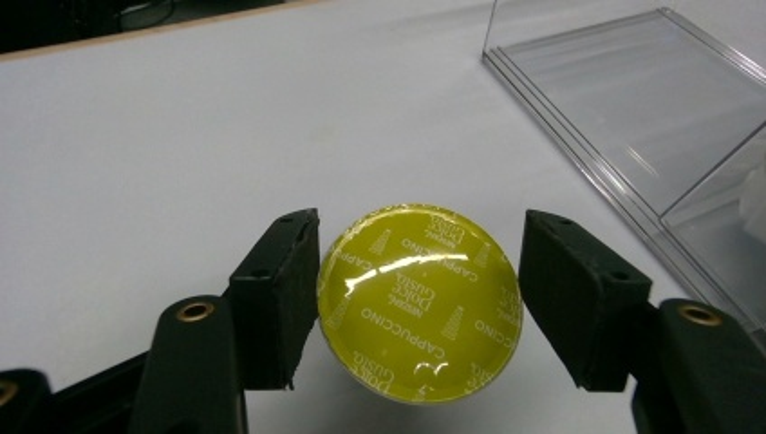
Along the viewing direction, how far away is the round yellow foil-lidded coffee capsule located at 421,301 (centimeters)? 9.1 cm
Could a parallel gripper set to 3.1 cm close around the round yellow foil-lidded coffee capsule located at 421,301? Nope
